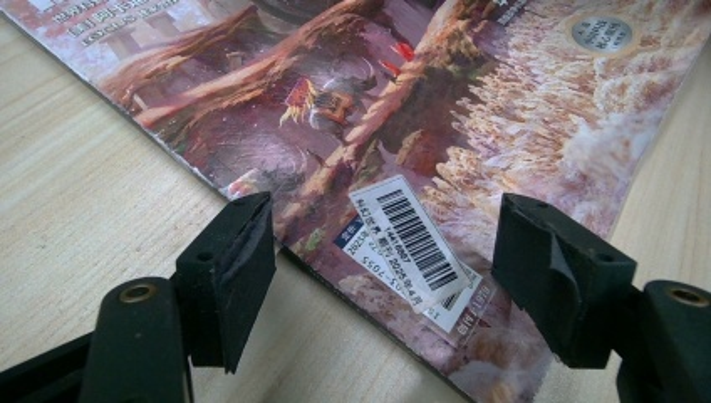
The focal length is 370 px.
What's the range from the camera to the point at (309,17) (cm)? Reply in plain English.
The point at (309,17) lies at roughly 15 cm from the camera.
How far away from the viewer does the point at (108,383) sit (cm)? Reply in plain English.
The camera is separated from the point at (108,383) by 4 cm.
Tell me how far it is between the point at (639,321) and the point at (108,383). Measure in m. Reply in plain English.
Between the point at (639,321) and the point at (108,383), the distance is 0.08 m.
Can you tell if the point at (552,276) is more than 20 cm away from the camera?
no
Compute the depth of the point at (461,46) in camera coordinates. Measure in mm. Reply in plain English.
Looking through the camera, the point at (461,46) is about 154 mm away.
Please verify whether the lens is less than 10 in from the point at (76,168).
yes
